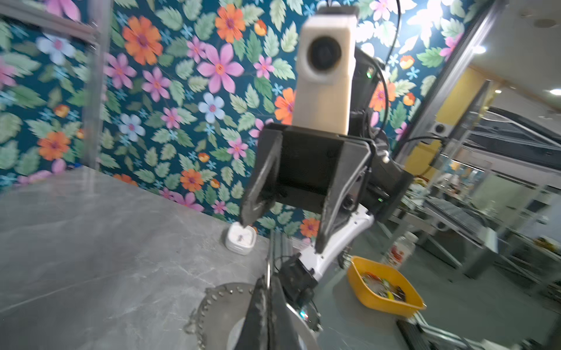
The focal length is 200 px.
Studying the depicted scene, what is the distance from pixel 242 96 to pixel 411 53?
0.525 m

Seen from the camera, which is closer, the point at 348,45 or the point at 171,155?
the point at 348,45

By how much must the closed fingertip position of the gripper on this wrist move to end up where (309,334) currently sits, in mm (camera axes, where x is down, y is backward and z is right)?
(140, -160, 54)

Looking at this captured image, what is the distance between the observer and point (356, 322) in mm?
568

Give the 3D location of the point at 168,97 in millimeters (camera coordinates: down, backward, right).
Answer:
(-252, -662, -339)

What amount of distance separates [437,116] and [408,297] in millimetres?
596

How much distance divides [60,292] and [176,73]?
590 mm

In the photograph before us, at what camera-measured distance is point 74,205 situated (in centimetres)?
53.6

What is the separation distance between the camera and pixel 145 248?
509 mm

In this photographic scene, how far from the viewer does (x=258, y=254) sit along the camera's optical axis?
0.656 meters

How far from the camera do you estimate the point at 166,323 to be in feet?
1.280

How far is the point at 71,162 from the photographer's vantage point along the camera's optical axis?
2.204 ft

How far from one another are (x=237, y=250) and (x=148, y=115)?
1.736ft

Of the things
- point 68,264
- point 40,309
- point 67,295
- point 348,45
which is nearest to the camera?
point 348,45

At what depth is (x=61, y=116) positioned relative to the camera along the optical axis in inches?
23.26

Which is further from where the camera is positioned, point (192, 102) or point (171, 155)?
point (171, 155)

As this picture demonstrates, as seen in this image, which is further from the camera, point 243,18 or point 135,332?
point 243,18

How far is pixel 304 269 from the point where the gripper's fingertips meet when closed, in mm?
379

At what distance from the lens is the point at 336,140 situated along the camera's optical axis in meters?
0.153

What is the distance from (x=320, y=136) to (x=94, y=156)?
0.890m

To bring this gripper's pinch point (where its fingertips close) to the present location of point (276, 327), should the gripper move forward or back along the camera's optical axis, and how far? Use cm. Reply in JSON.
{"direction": "back", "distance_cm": 2.9}

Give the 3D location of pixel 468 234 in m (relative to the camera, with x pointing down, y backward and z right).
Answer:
(0.133, -0.487, 0.497)

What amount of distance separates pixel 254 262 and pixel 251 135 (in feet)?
1.297

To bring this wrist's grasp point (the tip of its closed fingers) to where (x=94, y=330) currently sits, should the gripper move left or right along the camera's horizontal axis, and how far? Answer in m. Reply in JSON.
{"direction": "left", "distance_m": 0.302}

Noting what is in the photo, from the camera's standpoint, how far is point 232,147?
710 mm

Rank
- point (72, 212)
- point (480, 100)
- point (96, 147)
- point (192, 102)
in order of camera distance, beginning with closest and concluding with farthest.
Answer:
1. point (480, 100)
2. point (72, 212)
3. point (192, 102)
4. point (96, 147)

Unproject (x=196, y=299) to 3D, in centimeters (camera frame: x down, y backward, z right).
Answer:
(26.4, -45.2, -16.8)
